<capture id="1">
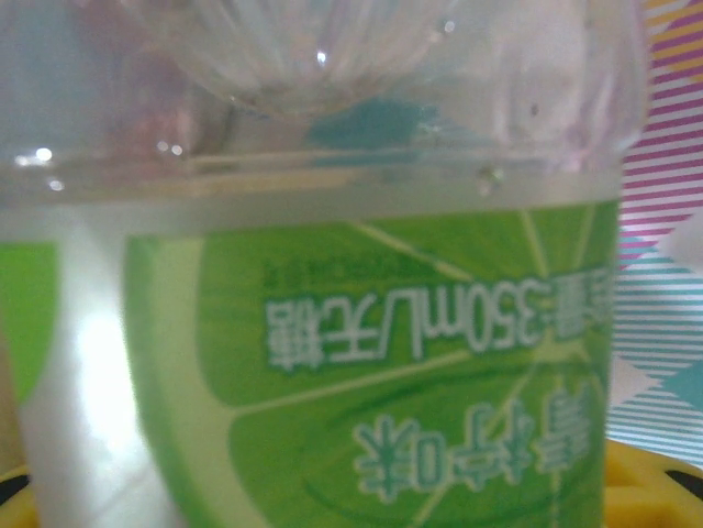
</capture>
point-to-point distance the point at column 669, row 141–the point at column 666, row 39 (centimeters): 6
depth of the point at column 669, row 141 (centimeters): 25
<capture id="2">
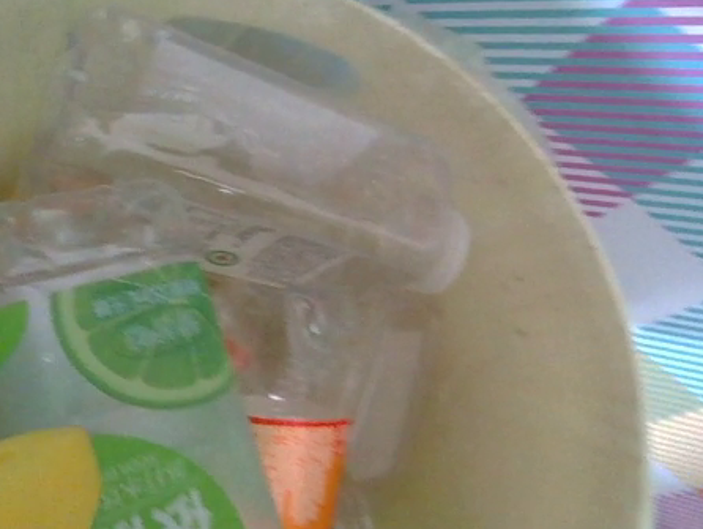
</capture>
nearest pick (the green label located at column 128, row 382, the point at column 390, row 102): green label located at column 128, row 382
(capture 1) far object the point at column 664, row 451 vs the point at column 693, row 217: point at column 664, row 451
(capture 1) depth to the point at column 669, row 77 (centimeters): 24
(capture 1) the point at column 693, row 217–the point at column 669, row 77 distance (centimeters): 9
